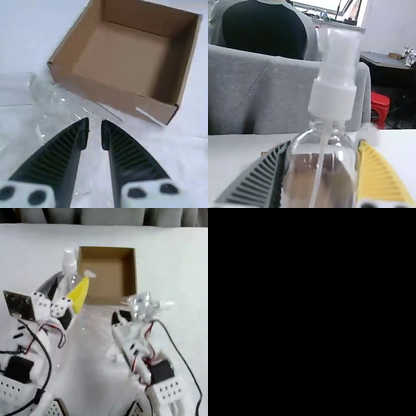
| depth reading for the surface at 150,66 | 13.4 inches |
| depth gap the surface at 1,55 vs the box at 69,75 | 3.0 inches |
| depth separation the surface at 126,83 to the surface at 206,33 | 2.3 inches |
| farther from viewpoint the surface at 162,12 vs the surface at 42,13 | the surface at 42,13 |
| camera depth of the surface at 173,69 | 13.1 inches |
| Euclidean distance the surface at 1,55 to the box at 69,75 | 6.5 inches |
